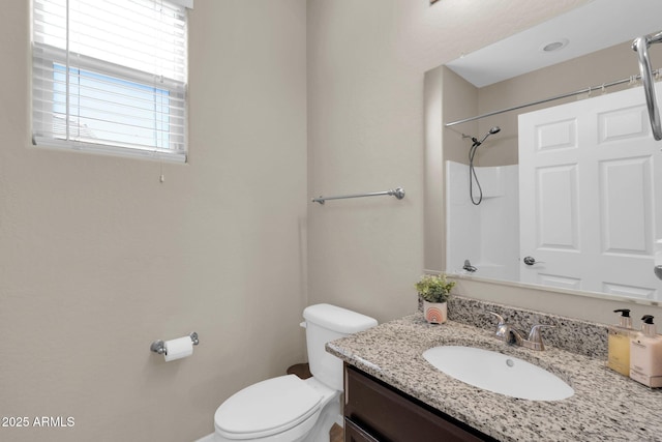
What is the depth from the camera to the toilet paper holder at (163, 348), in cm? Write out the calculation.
Opposite edges: (150, 350), (198, 339)
Physical size parallel to the image plane ≈ 23.4 cm
Size in the image = √((198 − 150)² + (350 − 339)²) = 49 px
Focal length ≈ 290 px
Distance from the camera = focal length × physical size ÷ size in the image = 290 × 23.4 ÷ 49 = 138.5 cm
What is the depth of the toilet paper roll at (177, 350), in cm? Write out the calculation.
Opposite edges: (165, 352), (194, 345)
Physical size parallel to the image plane ≈ 13.8 cm
Size in the image = √((194 − 165)² + (352 − 345)²) = 30 px
Distance from the camera = focal length × physical size ÷ size in the image = 290 × 13.8 ÷ 30 = 133.4 cm
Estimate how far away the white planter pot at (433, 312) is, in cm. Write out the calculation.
Opposite edges: (423, 311), (447, 311)
Physical size parallel to the image plane ≈ 9.4 cm
Size in the image = 447 − 423 = 24 px
Distance from the camera = focal length × physical size ÷ size in the image = 290 × 9.4 ÷ 24 = 113.6 cm
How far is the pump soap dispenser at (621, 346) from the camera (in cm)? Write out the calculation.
Opposite edges: (624, 308), (618, 373)
Physical size parallel to the image plane ≈ 16.8 cm
Size in the image = √((624 − 618)² + (373 − 308)²) = 65 px
Distance from the camera = focal length × physical size ÷ size in the image = 290 × 16.8 ÷ 65 = 75.0 cm
